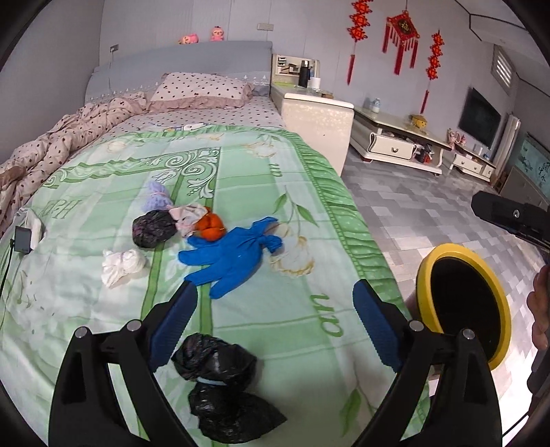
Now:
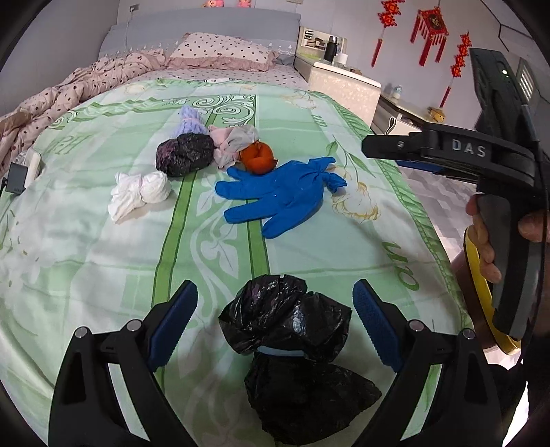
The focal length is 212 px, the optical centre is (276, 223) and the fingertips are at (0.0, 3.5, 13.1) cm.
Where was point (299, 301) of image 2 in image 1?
[217, 351]
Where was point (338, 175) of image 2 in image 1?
[276, 236]
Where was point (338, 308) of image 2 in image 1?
[247, 356]
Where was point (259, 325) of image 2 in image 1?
[192, 365]
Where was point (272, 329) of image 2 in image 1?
[202, 367]
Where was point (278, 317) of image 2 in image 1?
[204, 361]
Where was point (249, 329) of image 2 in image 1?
[188, 366]
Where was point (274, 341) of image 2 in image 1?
[204, 375]
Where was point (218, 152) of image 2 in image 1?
[178, 225]
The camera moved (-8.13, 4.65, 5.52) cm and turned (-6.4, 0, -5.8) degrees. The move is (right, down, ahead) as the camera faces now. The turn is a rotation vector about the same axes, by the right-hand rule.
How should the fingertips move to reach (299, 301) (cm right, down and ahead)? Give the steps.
Match in image 1: (217, 351)
Lens distortion: too large to triangulate
Depth ≈ 12.4 cm
Right of the camera ≈ 1.5 cm
Down from the camera ≈ 4.8 cm
From the fingertips = (right, down, depth) - fingertips = (1.5, 4.8, 12.4) - (0.0, 3.5, 13.1) = (1.5, 1.3, -0.7) cm
Between the fingers? maybe
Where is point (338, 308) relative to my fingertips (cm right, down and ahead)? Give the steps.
Match in image 1: (247, 356)
Lens distortion: too large to triangulate
Depth ≈ 13.0 cm
Right of the camera ≈ 4.2 cm
Down from the camera ≈ 5.7 cm
From the fingertips = (right, down, depth) - fingertips = (4.2, 5.7, 13.0) - (0.0, 3.5, 13.1) = (4.2, 2.2, -0.1) cm
Between the fingers? no
